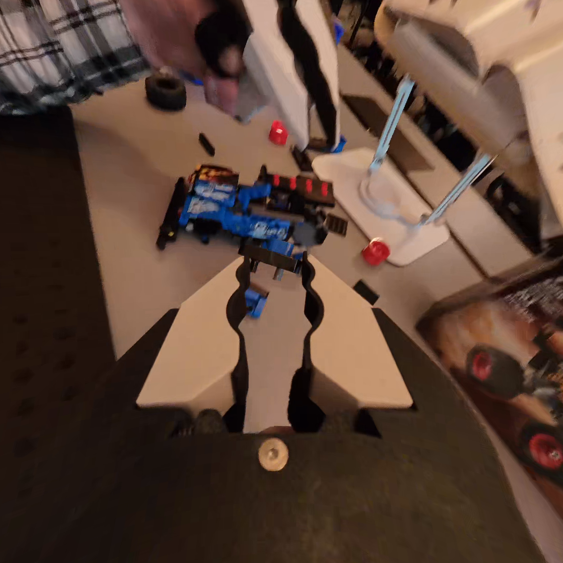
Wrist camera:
range to the grey table near <133, 273>	24.1 centimeters
the spot at pixel <23, 17> distance from viewpoint	20.5 centimeters
the spot at pixel <478, 444> camera distance	5.6 centimeters
